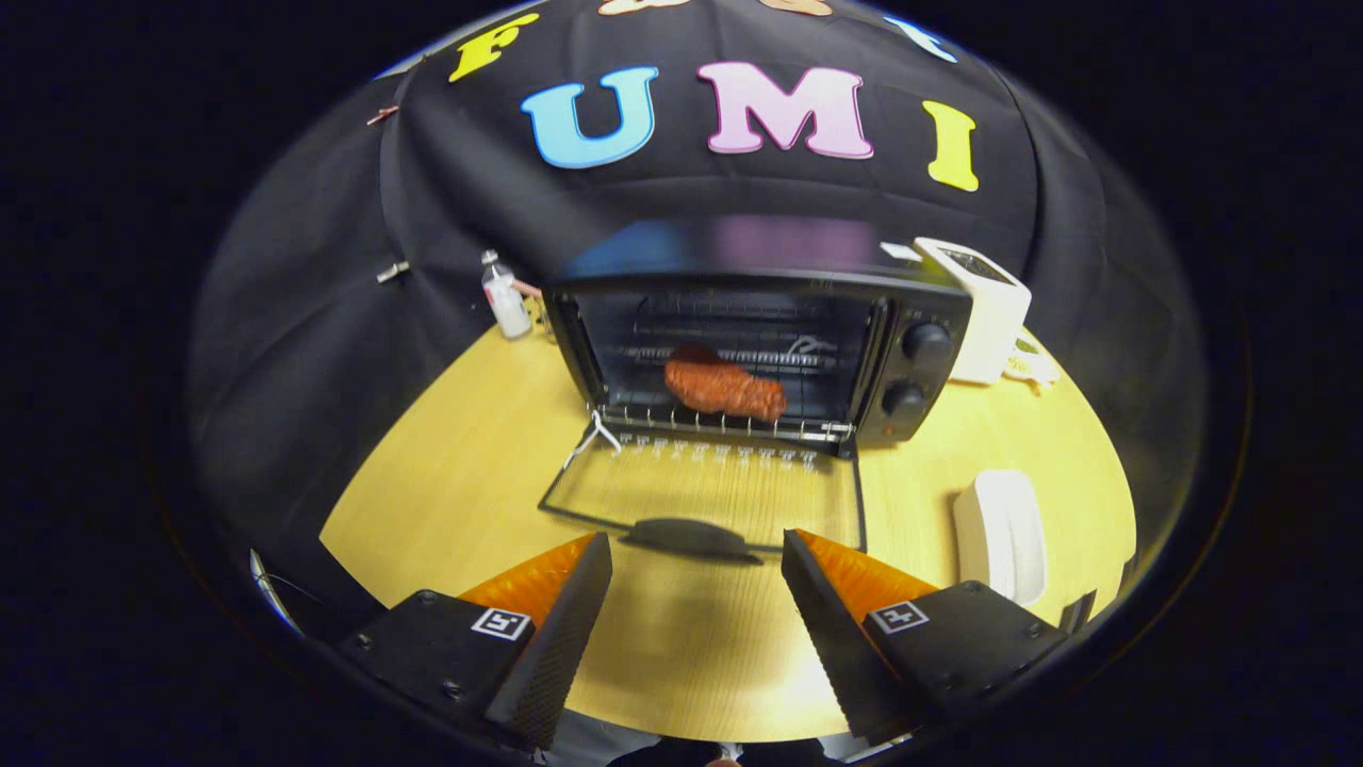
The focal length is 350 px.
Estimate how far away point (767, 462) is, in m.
0.311
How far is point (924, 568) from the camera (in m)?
0.198
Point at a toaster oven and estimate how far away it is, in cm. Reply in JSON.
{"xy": [783, 291], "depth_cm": 21.3}
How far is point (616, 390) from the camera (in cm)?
37.5
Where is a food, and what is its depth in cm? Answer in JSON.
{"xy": [711, 385], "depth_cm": 29.4}
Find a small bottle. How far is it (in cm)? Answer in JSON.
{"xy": [504, 296], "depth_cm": 53.5}
